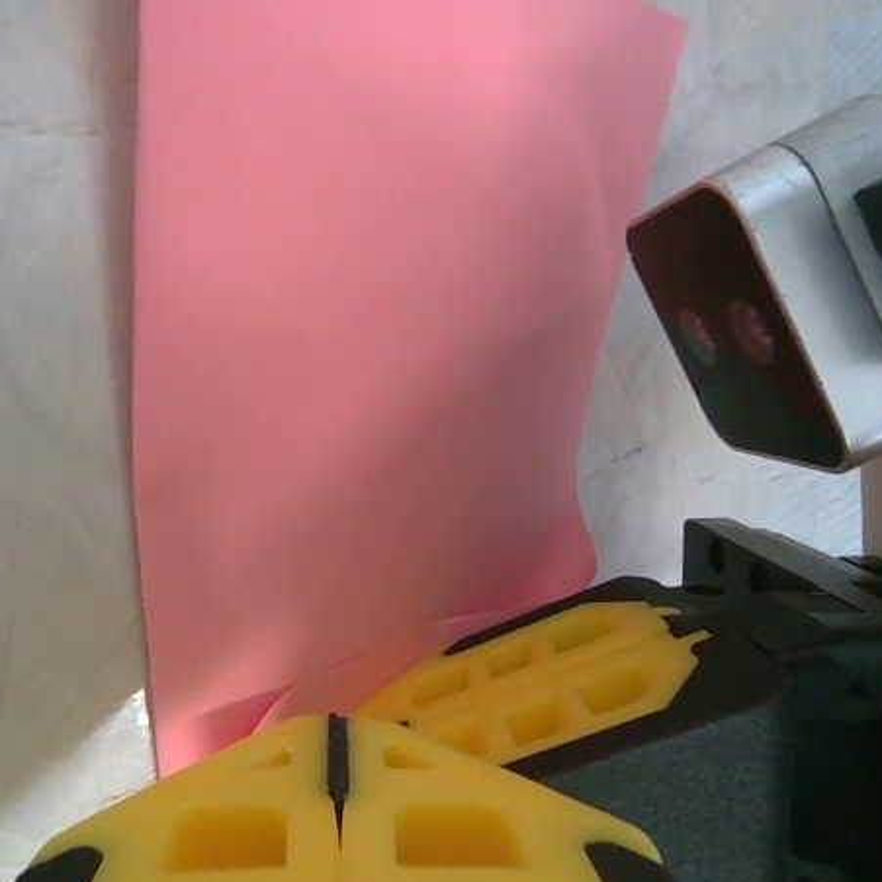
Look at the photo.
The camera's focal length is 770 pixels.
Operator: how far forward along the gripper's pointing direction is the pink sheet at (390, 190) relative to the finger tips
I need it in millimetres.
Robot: 50 mm from the fingertips.
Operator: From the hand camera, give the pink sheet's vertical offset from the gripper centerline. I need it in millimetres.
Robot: Around 60 mm up, I think.
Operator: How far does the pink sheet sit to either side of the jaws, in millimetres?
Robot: 8 mm to the right, approximately.
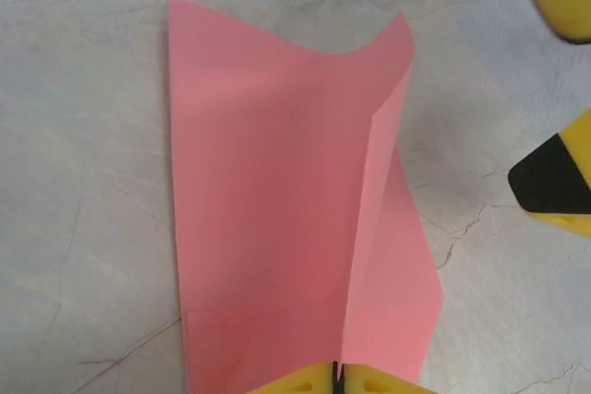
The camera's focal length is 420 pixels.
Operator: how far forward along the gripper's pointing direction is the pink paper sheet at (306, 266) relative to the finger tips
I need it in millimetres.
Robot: 47 mm from the fingertips.
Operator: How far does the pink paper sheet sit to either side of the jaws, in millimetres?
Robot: 10 mm to the left, approximately.
